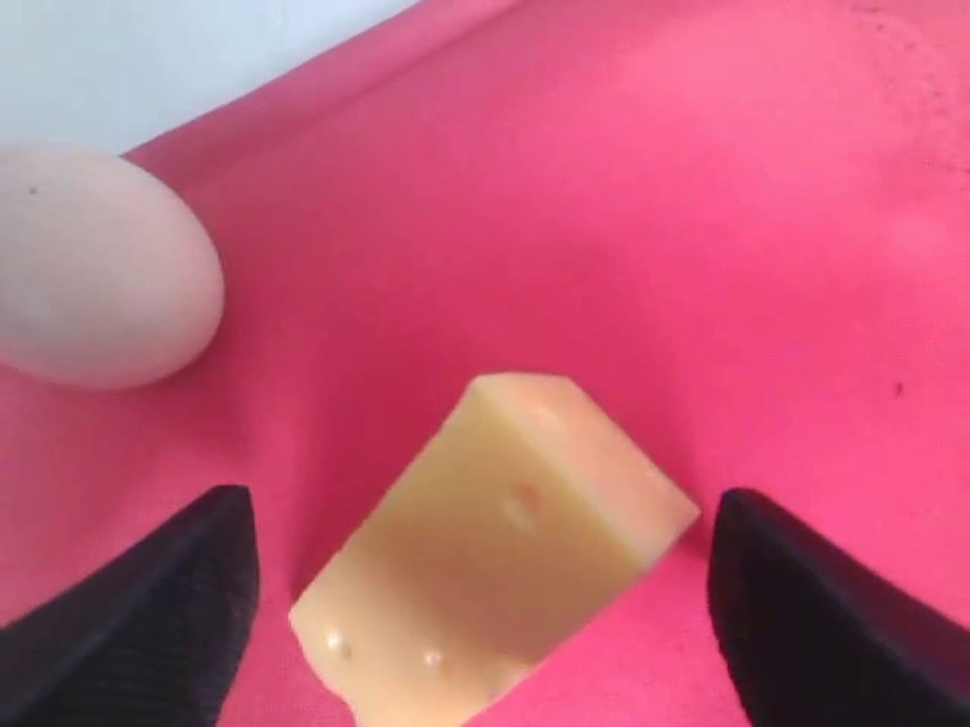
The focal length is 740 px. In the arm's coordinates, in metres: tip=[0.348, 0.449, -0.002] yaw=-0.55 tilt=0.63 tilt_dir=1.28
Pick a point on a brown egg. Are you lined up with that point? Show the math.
Brown egg: at (109, 264)
Spot straight below the gripper: (479, 531)
Gap right in the image ≈ -0.058 m
Gap up in the image ≈ 0.041 m
Image right, in the arm's axes = (cos(yaw), sin(yaw)) = (cos(-0.55), sin(-0.55)) = (0.853, -0.523)
Image up, in the arm's axes = (-sin(yaw), cos(yaw)) = (0.523, 0.853)
Move = gap right · image right + gap up · image up = -0.058 · (0.853, -0.523) + 0.041 · (0.523, 0.853) = (-0.028, 0.065) m
Goal = tip + move = (0.348, 0.449) + (-0.028, 0.065) = (0.320, 0.514) m
Length of the move = √((-0.028)² + 0.065²) = 0.071 m
Lined up (within 0.02 m)? 0.071 ≥ 0.02, so no
